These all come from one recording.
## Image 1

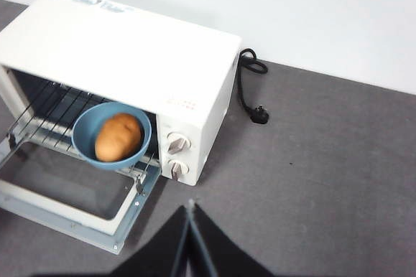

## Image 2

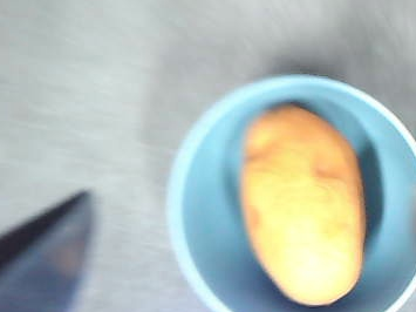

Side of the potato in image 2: right.
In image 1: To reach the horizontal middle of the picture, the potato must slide right.
